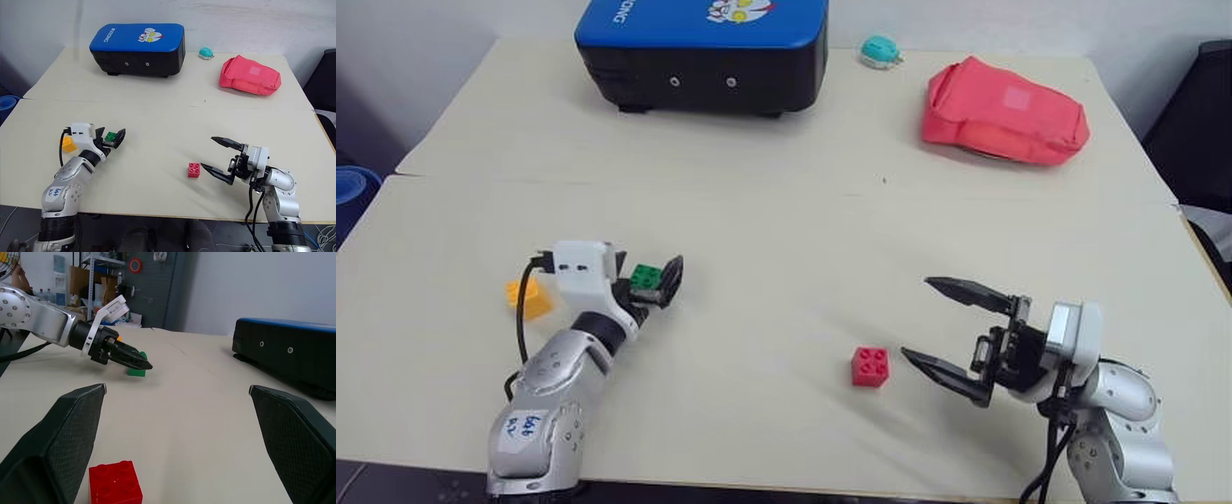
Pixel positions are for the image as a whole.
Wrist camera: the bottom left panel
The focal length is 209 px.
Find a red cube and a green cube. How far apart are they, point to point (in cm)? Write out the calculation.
Red cube: pixel (116, 484), depth: about 13.9 cm
Green cube: pixel (137, 372), depth: about 38.8 cm
Difference in the image plane: about 8.3 cm
Depth difference = 38.8 - 13.9 = 24.9 cm
Distance = sqrt(difference in the image plane^2 + depth difference^2) = sqrt(8.3^2 + 24.9^2) = 26.2 cm
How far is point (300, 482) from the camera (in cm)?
6.5
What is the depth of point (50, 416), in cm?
6.3
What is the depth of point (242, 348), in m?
0.609
